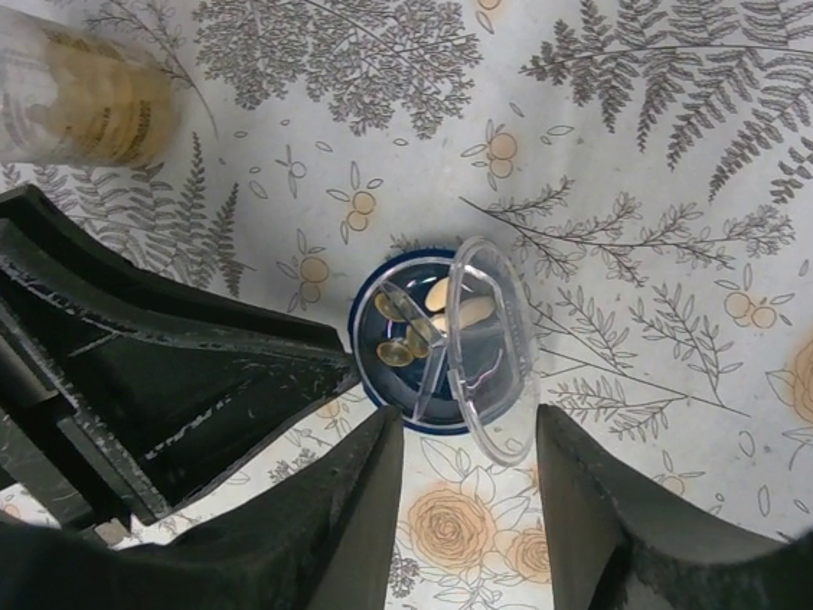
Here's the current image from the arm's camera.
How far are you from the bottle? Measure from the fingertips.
~18.5 centimetres
